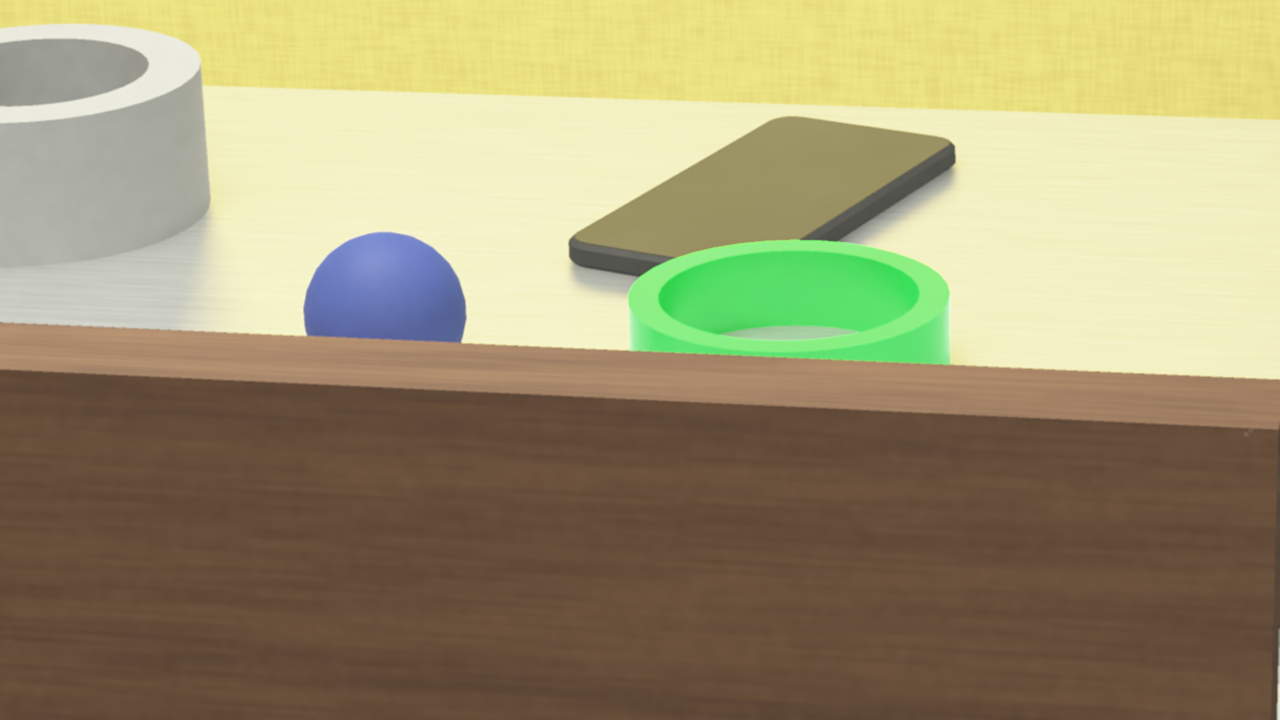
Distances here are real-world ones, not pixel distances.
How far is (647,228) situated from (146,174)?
162mm

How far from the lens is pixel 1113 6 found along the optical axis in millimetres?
1649

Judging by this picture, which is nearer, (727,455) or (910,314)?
(727,455)

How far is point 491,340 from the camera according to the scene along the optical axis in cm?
122.0

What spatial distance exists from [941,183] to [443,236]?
0.167 meters

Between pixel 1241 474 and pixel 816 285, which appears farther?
pixel 816 285

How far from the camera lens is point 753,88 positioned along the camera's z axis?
5.556ft

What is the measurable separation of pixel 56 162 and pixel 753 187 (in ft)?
0.735

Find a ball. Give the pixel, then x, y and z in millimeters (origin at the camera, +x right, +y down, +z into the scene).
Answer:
[385,292], at (-72, -19, 1153)

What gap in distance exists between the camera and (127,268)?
4.233 ft

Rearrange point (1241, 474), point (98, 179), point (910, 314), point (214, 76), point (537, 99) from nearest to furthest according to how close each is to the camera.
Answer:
1. point (1241, 474)
2. point (910, 314)
3. point (98, 179)
4. point (537, 99)
5. point (214, 76)

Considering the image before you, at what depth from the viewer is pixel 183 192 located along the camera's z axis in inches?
51.93

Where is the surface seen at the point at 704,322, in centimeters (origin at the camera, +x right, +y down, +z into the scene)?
(1.9, -1.1, 121.3)

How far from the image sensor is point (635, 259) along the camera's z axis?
1.264 m

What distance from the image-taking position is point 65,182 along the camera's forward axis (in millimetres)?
1287

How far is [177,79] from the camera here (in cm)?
131.5

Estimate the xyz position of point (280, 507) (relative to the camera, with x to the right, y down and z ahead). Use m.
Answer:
(-0.056, 0.023, 0.629)
